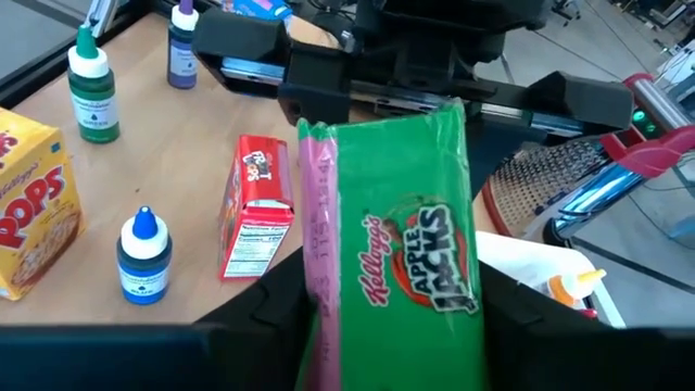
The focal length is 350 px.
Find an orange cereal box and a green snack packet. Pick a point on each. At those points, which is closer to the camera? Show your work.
Orange cereal box: at (41, 224), depth ≈ 24.7 cm
Green snack packet: at (392, 261), depth ≈ 6.8 cm
Depths: 6.8 < 24.7
Closer to the camera: green snack packet
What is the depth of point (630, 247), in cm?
229.7
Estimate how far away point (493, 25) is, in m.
0.120
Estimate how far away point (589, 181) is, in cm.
44.3
